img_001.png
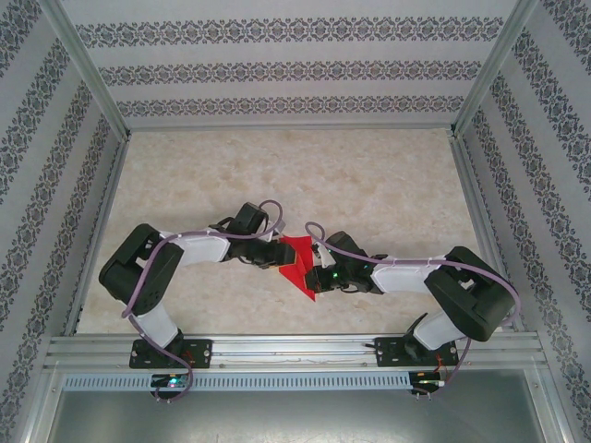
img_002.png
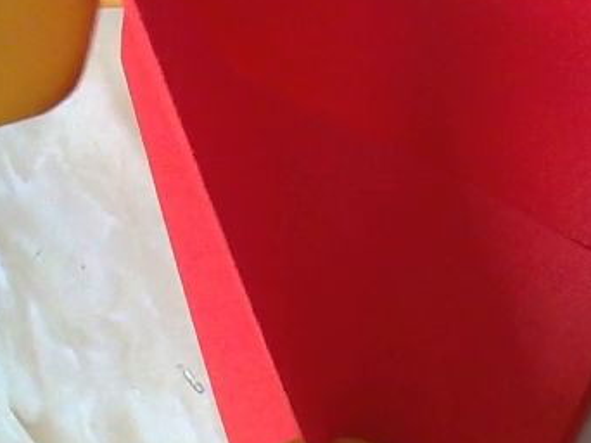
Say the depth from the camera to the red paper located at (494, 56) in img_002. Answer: about 76mm
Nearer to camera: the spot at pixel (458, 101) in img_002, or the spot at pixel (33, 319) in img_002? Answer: the spot at pixel (458, 101) in img_002
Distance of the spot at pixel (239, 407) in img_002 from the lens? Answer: about 110mm
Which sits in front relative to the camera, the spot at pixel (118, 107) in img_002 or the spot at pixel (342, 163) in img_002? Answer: the spot at pixel (342, 163) in img_002
